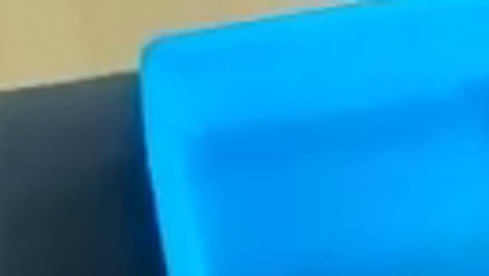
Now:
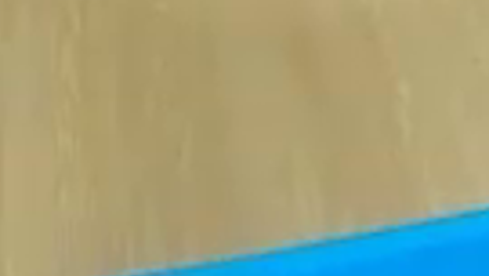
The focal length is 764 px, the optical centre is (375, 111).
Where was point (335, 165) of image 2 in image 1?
out of view
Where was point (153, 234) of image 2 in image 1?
hidden
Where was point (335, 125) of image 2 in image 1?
out of view
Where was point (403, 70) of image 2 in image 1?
out of view
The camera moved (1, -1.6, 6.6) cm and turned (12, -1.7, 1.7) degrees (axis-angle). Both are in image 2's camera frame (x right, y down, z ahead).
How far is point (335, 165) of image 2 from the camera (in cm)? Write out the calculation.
In image 1: out of view, so can't triangulate
Depth ≈ 121.4 cm
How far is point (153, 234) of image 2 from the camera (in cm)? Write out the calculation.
In image 1: hidden, so can't triangulate
Depth ≈ 111.5 cm
